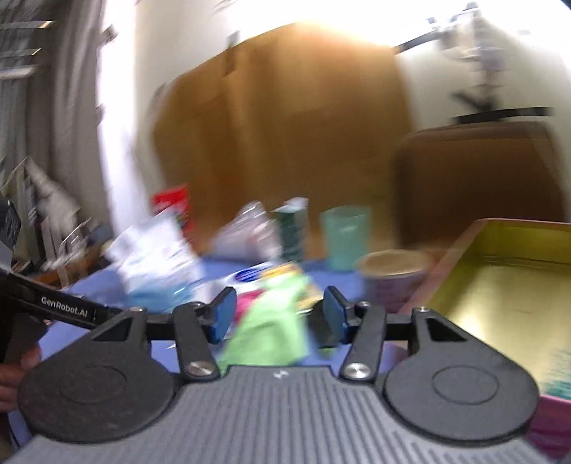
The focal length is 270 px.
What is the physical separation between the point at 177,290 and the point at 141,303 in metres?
0.083

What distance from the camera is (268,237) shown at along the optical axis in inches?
21.94

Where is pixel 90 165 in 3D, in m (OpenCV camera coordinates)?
(-0.697, -0.243, 0.780)

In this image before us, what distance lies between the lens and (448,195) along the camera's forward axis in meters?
0.394

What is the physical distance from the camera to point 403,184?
44.8cm

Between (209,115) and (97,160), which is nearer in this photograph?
(209,115)

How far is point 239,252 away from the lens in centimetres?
55.6

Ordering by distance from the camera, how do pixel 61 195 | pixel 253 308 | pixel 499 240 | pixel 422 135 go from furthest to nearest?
pixel 61 195 → pixel 422 135 → pixel 499 240 → pixel 253 308

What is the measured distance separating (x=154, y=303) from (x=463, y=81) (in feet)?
2.098

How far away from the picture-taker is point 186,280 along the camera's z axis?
467 mm

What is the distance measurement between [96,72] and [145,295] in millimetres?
882

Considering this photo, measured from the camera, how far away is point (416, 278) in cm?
24.9

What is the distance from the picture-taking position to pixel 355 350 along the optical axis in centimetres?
6.6

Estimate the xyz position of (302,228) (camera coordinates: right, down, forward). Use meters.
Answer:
(0.039, -0.005, 0.464)

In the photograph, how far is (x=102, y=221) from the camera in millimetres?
803

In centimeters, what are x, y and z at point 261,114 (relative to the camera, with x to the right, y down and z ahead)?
(-4.2, -27.0, 57.2)

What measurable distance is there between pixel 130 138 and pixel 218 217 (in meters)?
0.499

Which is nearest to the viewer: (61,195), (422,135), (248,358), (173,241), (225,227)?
(248,358)

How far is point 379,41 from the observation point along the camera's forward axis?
0.400 meters

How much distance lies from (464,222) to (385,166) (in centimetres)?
18.4

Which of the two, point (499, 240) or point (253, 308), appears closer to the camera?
point (253, 308)

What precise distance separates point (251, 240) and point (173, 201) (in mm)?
230

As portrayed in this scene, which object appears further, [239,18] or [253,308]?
[239,18]
